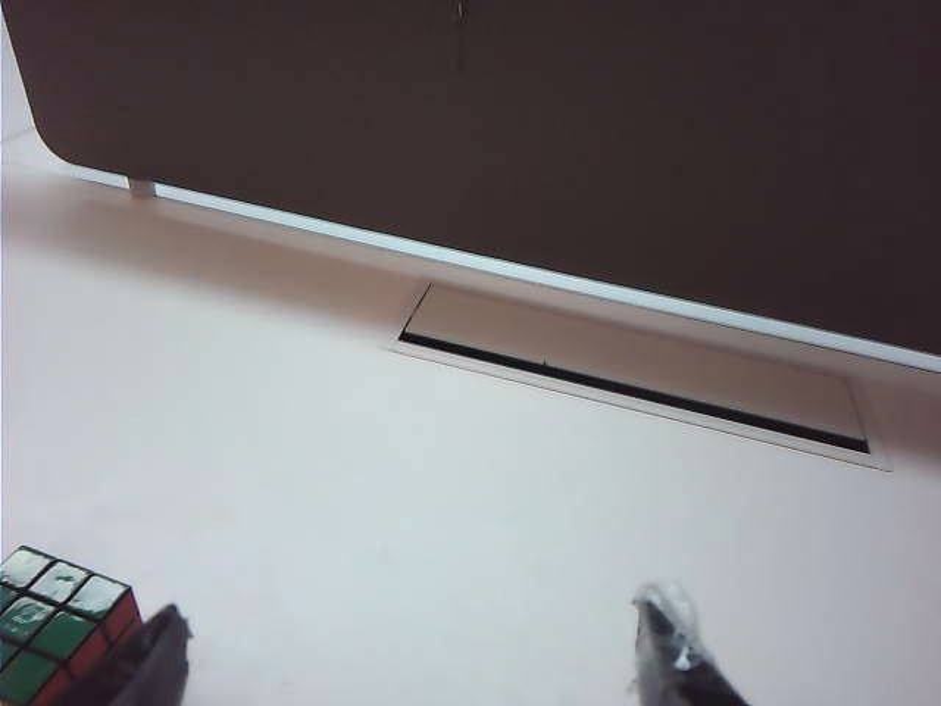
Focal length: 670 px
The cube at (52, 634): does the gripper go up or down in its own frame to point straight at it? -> Down
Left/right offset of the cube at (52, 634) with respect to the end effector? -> Left 16.3 centimetres
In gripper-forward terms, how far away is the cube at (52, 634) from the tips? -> Around 10.2 centimetres
